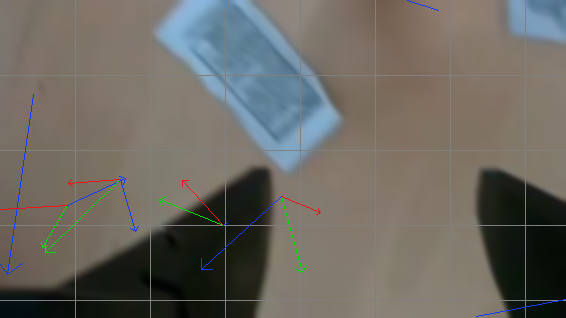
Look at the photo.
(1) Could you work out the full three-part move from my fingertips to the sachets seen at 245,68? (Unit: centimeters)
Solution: 3.2 cm to the left, 1.2 cm up and 5.9 cm forward.
